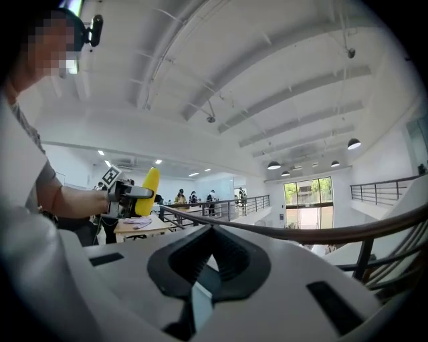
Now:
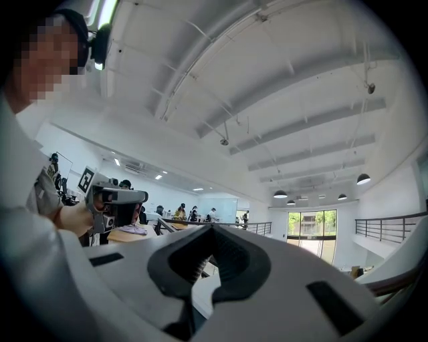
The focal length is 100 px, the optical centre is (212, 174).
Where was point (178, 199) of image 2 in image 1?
[175, 187]
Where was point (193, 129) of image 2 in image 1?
[178, 112]
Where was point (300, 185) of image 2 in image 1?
[292, 155]
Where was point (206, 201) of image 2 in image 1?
[204, 184]
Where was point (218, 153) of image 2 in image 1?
[207, 133]
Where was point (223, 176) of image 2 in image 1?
[215, 155]
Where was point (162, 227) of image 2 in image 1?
[165, 213]
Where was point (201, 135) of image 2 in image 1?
[187, 118]
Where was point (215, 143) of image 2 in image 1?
[202, 123]
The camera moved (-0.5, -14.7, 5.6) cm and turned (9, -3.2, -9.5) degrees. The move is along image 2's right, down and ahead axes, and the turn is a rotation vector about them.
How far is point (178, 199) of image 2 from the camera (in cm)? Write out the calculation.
In image 1: (175, 187)
Lens distortion: small
Without the rotation = (175, 187) rotated by (-9, 3.2, 9.5) degrees = (177, 197)
Parallax in y = 197 - 199 = -2 px, too small to triangulate
Depth by eye ≈ 672.7 cm
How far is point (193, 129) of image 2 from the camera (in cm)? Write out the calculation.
In image 1: (178, 112)
Lens distortion: too large to triangulate
Depth by eye ≈ 299.0 cm
